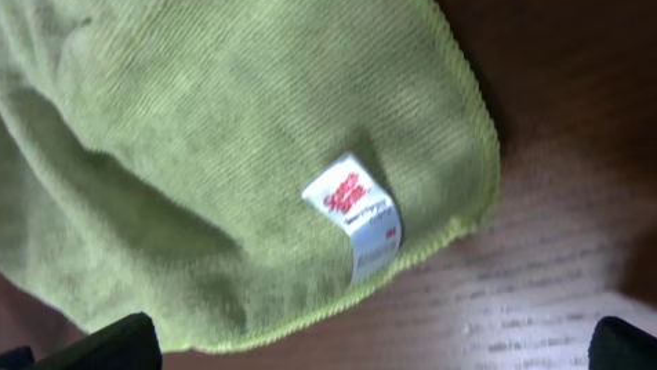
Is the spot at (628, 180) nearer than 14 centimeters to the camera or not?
Yes.
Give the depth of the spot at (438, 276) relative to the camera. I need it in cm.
The spot at (438, 276) is at a depth of 12.4 centimeters.
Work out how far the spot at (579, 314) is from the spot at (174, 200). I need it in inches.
Measured point to point, the spot at (579, 314) and the spot at (174, 200) are 6.1 inches apart.
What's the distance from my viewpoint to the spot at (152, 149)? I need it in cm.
The range from the camera to the spot at (152, 149) is 19.5 centimeters.
